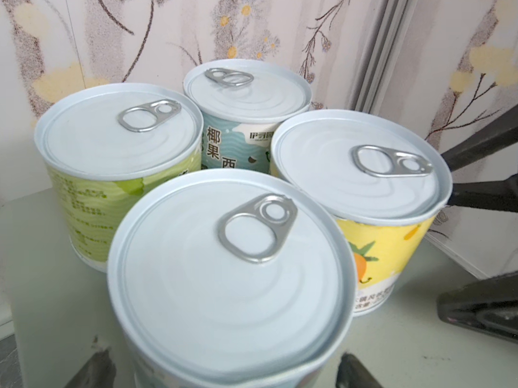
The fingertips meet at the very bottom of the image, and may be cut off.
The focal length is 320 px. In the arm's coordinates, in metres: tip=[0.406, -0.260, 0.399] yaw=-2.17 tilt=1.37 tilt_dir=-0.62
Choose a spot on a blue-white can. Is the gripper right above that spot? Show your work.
Blue-white can: at (231, 266)
Going straight down, the gripper lands at: (221, 368)
Offset right in the image ≈ 0.002 m
Offset up in the image ≈ 0.018 m
Image right, in the arm's axes = (cos(yaw), sin(yaw)) = (cos(-2.17), sin(-2.17)) = (-0.564, -0.826)
Image up, in the arm's axes = (-sin(yaw), cos(yaw)) = (0.826, -0.564)
Move = offset right · image right + offset up · image up = 0.002 · (-0.564, -0.826) + 0.018 · (0.826, -0.564) = (0.014, -0.012) m
New position = tip + move = (0.406, -0.260) + (0.014, -0.012) = (0.420, -0.272) m
Length of the move = √(0.014² + (-0.012)²) = 0.018 m
Lined up (within 0.02 m)? 0.018 < 0.02, so yes
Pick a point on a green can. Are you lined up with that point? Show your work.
Green can: at (115, 138)
Going straight down, the gripper lands at: (221, 368)
Offset right in the image ≈ -0.049 m
Offset up in the image ≈ 0.085 m
Image right, in the arm's axes = (cos(yaw), sin(yaw)) = (cos(-2.17), sin(-2.17)) = (-0.564, -0.826)
Image up, in the arm's axes = (-sin(yaw), cos(yaw)) = (0.826, -0.564)
Move = offset right · image right + offset up · image up = -0.049 · (-0.564, -0.826) + 0.085 · (0.826, -0.564) = (0.098, -0.007) m
New position = tip + move = (0.406, -0.260) + (0.098, -0.007) = (0.504, -0.267) m
Length of the move = √(0.098² + (-0.007)²) = 0.098 m
Lined up (within 0.02 m)? 0.098 ≥ 0.02, so no
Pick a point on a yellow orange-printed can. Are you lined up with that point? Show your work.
Yellow orange-printed can: at (347, 155)
Going straight down, the gripper lands at: (221, 368)
Offset right in the image ≈ 0.055 m
Offset up in the image ≈ 0.077 m
Image right, in the arm's axes = (cos(yaw), sin(yaw)) = (cos(-2.17), sin(-2.17)) = (-0.564, -0.826)
Image up, in the arm's axes = (-sin(yaw), cos(yaw)) = (0.826, -0.564)
Move = offset right · image right + offset up · image up = 0.055 · (-0.564, -0.826) + 0.077 · (0.826, -0.564) = (0.033, -0.089) m
New position = tip + move = (0.406, -0.260) + (0.033, -0.089) = (0.439, -0.349) m
Length of the move = √(0.033² + (-0.089)²) = 0.095 m
Lined up (within 0.02 m)? 0.095 ≥ 0.02, so no
